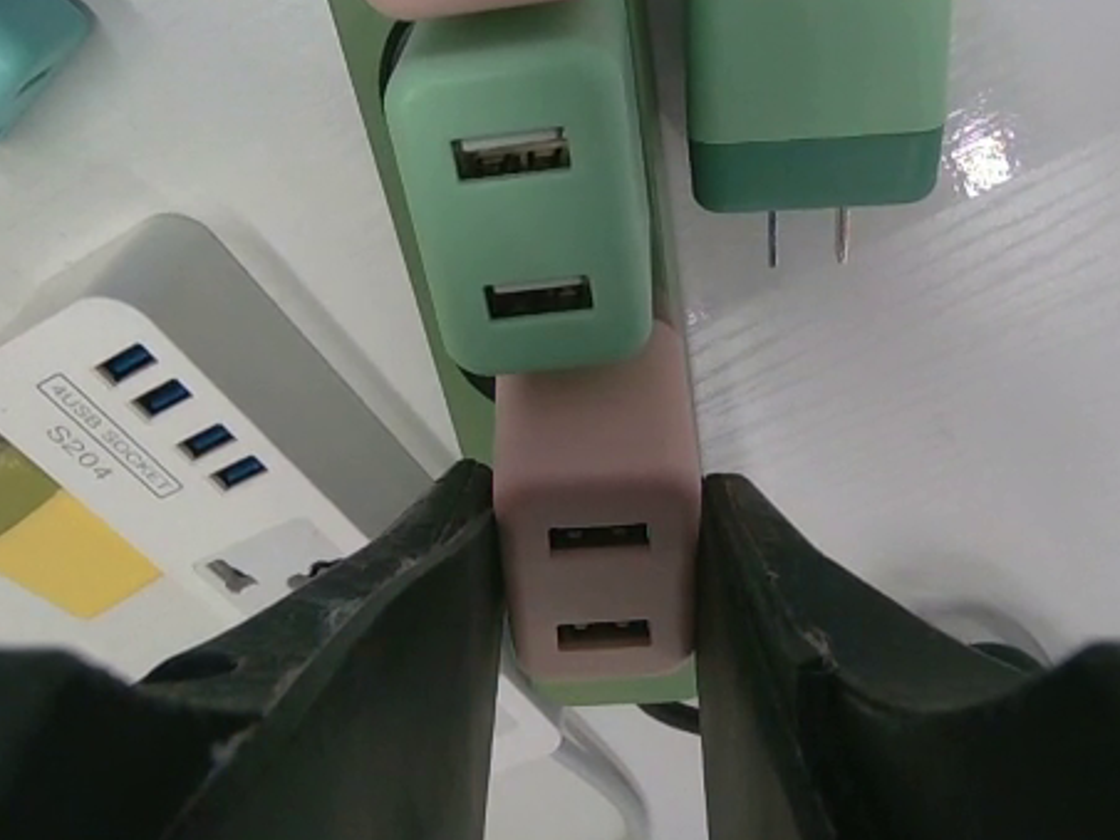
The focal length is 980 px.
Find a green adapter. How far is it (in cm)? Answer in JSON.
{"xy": [511, 105], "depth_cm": 10.0}
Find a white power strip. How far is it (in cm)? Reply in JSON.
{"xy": [154, 382], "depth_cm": 18.4}
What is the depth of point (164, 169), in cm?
19.1
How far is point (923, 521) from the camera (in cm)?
23.8
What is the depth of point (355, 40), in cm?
14.5
